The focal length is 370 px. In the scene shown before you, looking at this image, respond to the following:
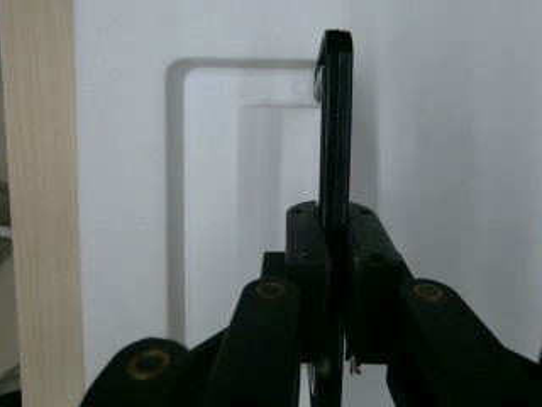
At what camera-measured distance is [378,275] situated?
7.4 centimetres

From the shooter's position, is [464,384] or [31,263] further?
[31,263]

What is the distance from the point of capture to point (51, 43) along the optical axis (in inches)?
12.15

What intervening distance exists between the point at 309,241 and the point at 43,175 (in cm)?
29.9

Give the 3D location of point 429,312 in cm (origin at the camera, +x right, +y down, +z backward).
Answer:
(2.8, 1.9, -6.4)

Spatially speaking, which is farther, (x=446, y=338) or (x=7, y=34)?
(x=7, y=34)

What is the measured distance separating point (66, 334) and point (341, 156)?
0.315 meters

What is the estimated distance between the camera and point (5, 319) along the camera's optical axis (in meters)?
0.384

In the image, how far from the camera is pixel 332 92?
0.088 metres

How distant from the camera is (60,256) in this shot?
1.023ft

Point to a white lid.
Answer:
[458, 153]

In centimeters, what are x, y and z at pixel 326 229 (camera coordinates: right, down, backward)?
(1.4, 0.7, -9.3)

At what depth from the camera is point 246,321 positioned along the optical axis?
64 millimetres

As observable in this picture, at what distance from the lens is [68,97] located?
31.0 cm

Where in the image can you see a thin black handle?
(336,128)

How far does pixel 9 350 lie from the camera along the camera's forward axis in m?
0.382

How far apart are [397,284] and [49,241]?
1.035ft

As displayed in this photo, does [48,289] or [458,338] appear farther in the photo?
[48,289]

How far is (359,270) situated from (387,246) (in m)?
0.011
